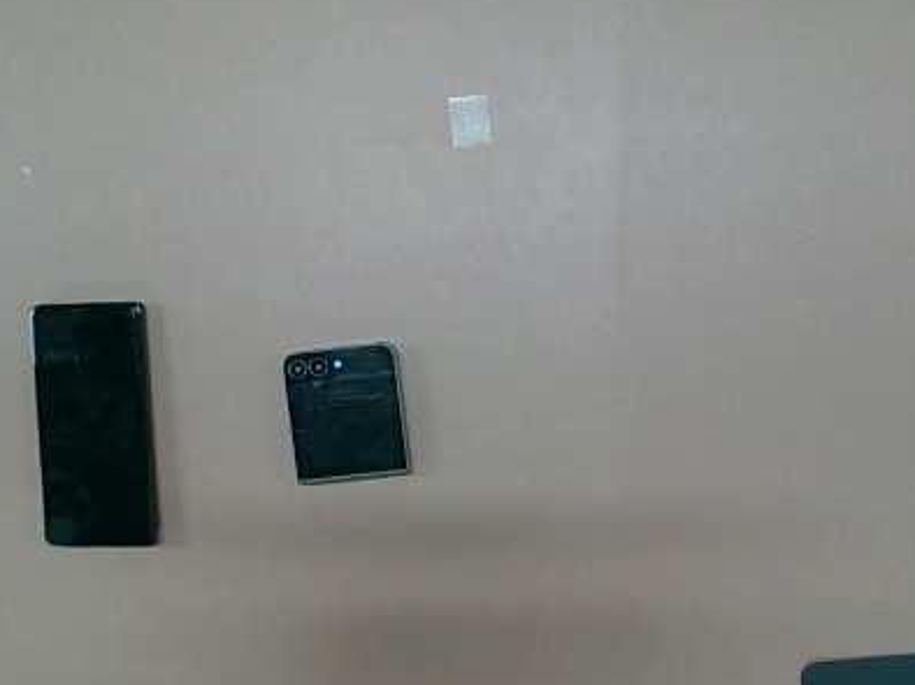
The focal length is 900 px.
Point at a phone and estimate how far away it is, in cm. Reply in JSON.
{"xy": [94, 393], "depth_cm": 57.0}
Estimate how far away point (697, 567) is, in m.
0.582
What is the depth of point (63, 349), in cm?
56.7
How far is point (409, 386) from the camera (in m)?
0.572
